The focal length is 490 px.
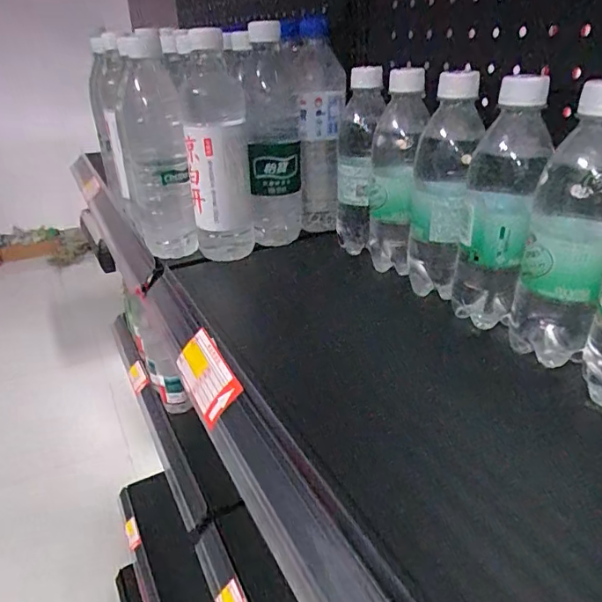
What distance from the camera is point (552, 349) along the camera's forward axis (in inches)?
13.83

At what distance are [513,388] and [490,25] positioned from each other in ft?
0.922

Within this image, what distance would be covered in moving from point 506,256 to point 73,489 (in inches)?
87.14

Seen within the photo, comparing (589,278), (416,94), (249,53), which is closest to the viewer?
(589,278)

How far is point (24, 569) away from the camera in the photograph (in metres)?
2.076

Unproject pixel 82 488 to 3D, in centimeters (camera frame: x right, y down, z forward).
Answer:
(-92.0, 79.1, 206.9)

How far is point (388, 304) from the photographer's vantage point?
50.0 centimetres

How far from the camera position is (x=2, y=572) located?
2097 mm

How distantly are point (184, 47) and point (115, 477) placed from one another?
6.389ft

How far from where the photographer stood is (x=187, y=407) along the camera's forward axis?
0.896 metres

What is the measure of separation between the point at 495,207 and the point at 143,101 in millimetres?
373

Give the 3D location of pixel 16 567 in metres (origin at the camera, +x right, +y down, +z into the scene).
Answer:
(-1.209, 1.130, 2.087)

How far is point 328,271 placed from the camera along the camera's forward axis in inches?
22.39

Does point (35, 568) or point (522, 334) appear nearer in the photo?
point (522, 334)

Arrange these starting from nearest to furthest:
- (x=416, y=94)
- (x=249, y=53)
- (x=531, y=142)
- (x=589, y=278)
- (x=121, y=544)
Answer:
(x=589, y=278), (x=531, y=142), (x=416, y=94), (x=249, y=53), (x=121, y=544)

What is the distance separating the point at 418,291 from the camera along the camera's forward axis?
471 millimetres

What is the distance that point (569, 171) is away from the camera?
303 mm

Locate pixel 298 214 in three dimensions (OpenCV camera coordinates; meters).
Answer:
(-0.003, -0.101, 0.570)

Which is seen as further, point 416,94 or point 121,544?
point 121,544

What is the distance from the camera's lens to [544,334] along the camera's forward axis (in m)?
0.350

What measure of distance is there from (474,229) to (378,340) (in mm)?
168

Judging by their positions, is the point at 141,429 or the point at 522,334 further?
the point at 141,429

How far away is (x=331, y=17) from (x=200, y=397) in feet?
1.346
